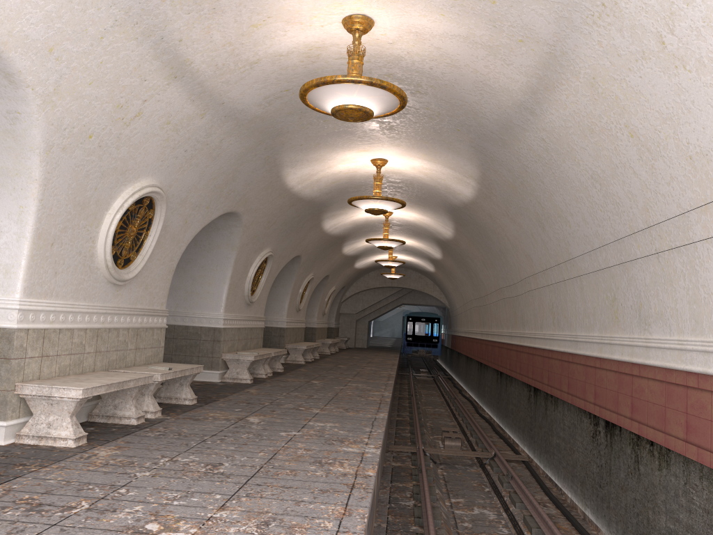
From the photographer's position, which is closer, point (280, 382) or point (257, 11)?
point (257, 11)

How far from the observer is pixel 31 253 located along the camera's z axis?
5375mm

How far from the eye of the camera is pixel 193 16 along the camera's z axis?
5139 millimetres

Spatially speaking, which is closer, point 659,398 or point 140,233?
point 659,398

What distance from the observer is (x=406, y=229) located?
17768mm

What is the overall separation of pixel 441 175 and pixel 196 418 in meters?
5.89

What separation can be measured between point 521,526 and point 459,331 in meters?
18.7

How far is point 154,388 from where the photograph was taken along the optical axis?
7.01 metres

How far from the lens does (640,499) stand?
603cm

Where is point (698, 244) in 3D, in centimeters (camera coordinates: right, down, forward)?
(258, -18, 466)

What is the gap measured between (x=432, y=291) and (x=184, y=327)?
63.6 feet

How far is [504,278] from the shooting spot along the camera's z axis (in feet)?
42.8

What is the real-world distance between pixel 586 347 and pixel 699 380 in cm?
294

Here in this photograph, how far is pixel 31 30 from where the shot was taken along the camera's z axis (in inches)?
165

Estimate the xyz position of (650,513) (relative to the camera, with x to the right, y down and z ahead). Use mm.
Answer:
(2756, 2306, 5784)

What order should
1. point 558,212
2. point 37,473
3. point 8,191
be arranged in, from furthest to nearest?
point 558,212 > point 8,191 > point 37,473

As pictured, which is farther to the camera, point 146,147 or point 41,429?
point 146,147

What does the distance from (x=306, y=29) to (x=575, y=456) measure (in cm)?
640

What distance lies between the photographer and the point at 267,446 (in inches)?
226

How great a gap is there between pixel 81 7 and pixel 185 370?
181 inches

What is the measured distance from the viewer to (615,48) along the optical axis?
14.5ft

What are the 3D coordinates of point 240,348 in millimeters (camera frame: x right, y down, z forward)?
(-2356, 1649, 12550)

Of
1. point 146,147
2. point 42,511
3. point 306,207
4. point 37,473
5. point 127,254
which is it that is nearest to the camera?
point 42,511
